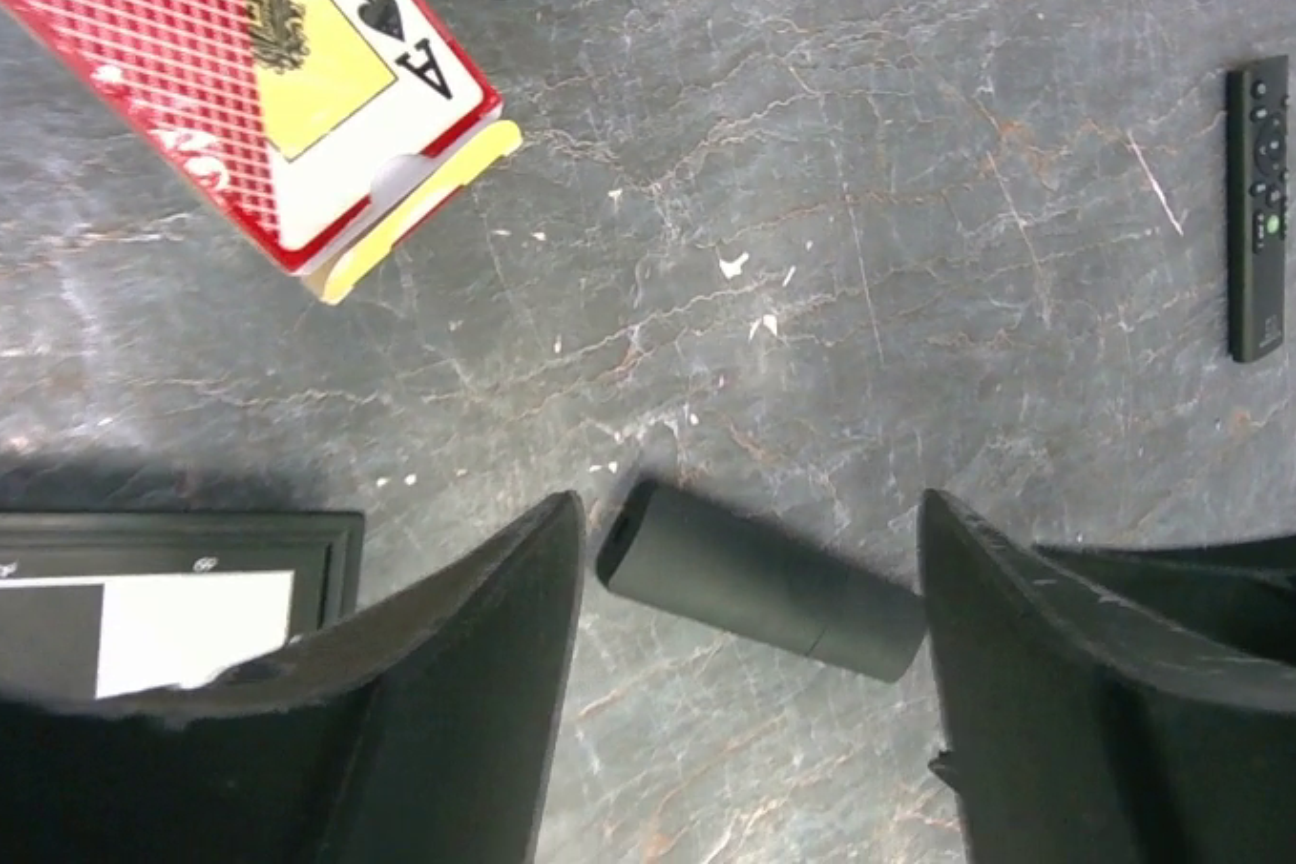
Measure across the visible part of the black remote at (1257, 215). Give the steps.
Physical span ≈ 15.0 cm
Endpoints: (1257, 61), (1257, 357)
Span in the image = 357 - 61 = 296 px
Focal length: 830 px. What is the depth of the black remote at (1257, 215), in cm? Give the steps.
Depth = focal length · physical span / span in the image = 830 · 15.0 / 296 = 42.1 cm
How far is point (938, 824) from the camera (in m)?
0.398
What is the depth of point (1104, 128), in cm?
35.3
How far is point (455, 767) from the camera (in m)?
0.090
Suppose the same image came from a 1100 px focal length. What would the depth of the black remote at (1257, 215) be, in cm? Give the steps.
Depth = focal length · physical span / span in the image = 1100 · 15.0 / 296 = 55.7 cm
